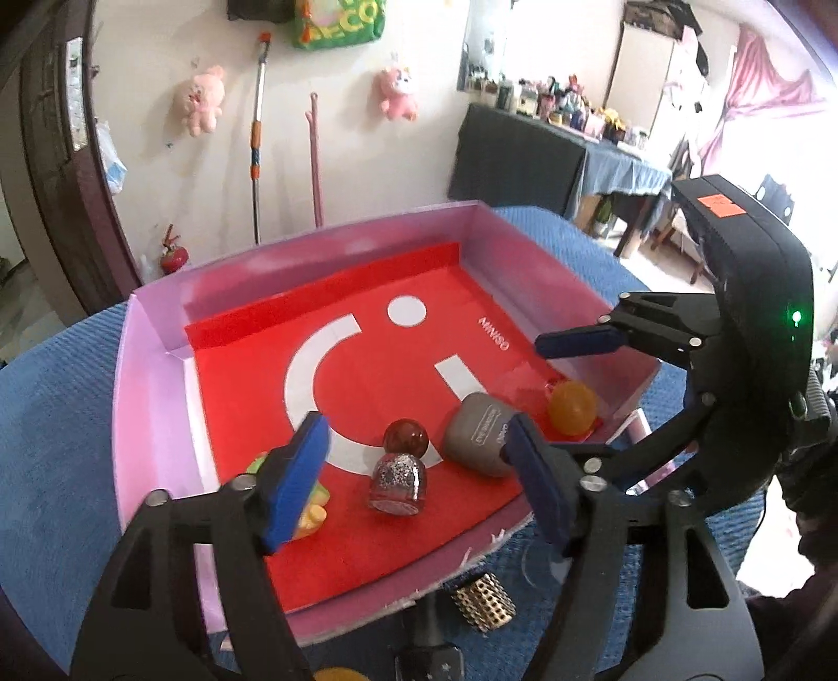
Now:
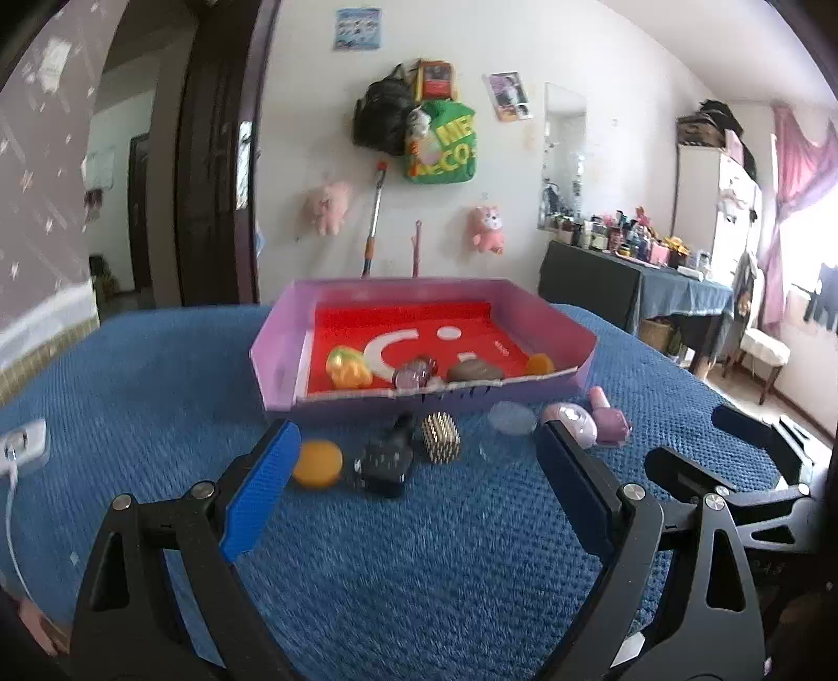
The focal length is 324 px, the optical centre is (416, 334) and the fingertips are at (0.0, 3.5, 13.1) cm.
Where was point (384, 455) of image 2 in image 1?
[430, 673]
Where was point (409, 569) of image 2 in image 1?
out of view
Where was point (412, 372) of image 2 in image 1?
[407, 484]
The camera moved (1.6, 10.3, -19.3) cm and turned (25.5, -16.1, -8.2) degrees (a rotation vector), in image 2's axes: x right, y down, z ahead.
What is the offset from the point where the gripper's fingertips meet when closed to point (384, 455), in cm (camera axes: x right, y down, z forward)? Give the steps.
Match in image 1: (430, 673)
Lens distortion: too large to triangulate
Estimated depth ~ 20.5 cm
Right of the camera ~ -2.1 cm
Down from the camera ~ 8.1 cm
From the fingertips = (right, down, depth) - fingertips = (-2.1, 8.1, 20.5) - (0.0, 3.5, 13.1) = (-2.1, 4.6, 7.4) cm
Between the fingers? no
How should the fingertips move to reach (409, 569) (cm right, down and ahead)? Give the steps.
Match in image 1: out of view, so can't triangulate
Estimated depth ~ 14.4 cm
Right of the camera ~ -0.4 cm
Down from the camera ~ 13.0 cm
From the fingertips = (right, down, depth) - fingertips = (-0.4, 13.0, 14.4) - (0.0, 3.5, 13.1) = (-0.4, 9.5, 1.3) cm
Between the fingers? no
